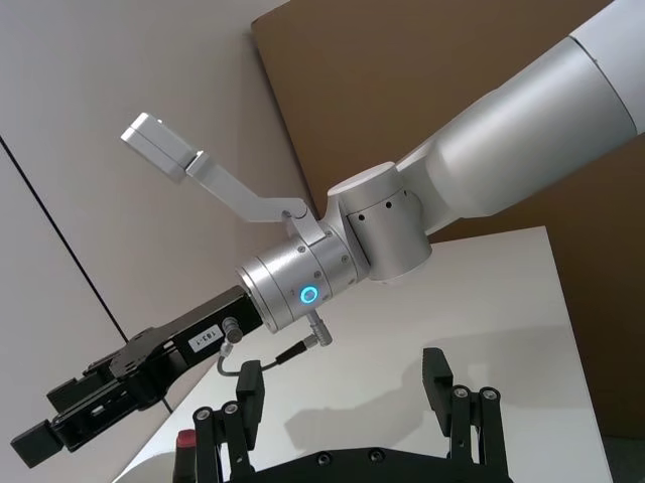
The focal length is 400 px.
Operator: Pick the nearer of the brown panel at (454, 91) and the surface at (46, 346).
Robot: the surface at (46, 346)
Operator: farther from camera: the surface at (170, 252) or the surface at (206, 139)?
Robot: The farther one is the surface at (206, 139).
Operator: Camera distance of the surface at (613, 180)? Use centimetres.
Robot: Depth: 68.9 centimeters.
